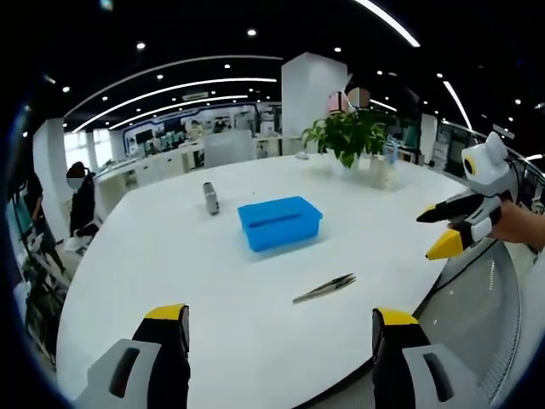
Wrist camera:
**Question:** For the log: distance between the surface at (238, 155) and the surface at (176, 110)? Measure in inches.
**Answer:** They're about 173.3 in apart.

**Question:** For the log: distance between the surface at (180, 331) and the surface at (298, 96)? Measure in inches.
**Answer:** They're about 148.3 in apart.

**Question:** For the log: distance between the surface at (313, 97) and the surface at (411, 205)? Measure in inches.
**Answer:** They're about 118.4 in apart.

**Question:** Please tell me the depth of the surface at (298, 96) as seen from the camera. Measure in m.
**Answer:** Close to 2.875 m.

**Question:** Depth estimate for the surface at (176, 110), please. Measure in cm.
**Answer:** Roughly 387.4 cm.

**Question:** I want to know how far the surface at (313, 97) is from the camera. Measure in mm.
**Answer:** Approximately 2638 mm.

